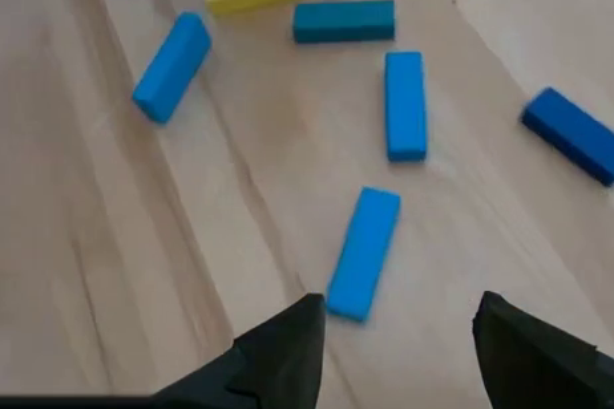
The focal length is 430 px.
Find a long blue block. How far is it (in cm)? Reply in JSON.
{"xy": [588, 141], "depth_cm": 25.9}
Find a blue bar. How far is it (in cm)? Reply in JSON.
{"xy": [366, 243], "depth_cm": 24.5}
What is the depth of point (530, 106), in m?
0.27
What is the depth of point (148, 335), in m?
0.25
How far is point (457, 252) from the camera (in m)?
0.26
